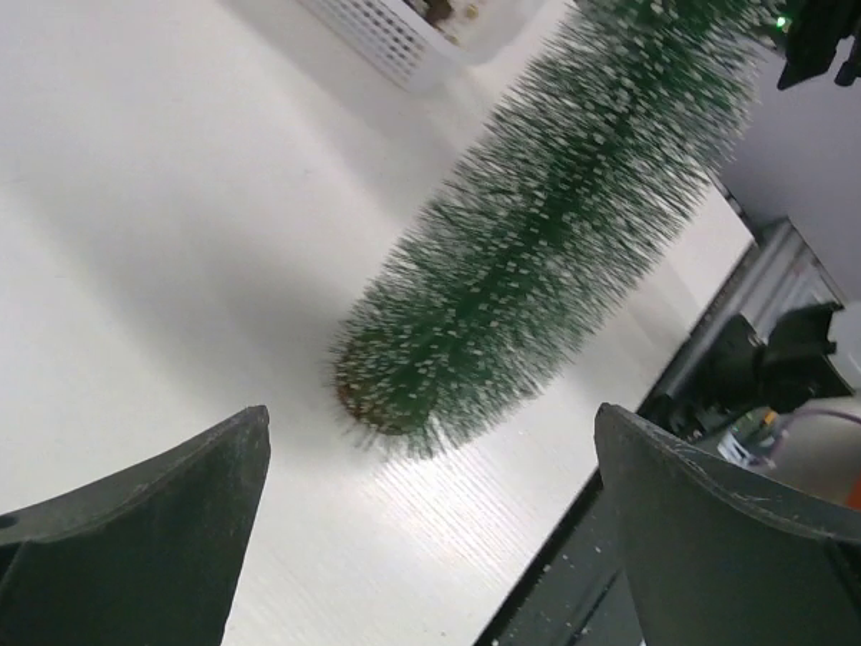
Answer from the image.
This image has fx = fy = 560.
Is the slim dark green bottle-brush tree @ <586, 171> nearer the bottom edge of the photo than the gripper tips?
Nope

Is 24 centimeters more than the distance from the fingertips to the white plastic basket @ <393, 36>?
Nope

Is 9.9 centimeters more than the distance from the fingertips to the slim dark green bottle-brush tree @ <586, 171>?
Nope

